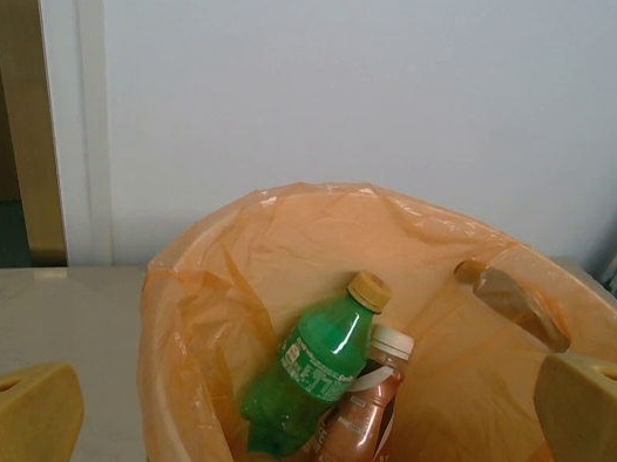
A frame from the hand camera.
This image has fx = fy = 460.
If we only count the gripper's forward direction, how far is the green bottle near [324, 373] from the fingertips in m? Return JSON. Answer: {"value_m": 0.179}
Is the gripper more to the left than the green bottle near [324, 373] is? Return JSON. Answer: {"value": true}
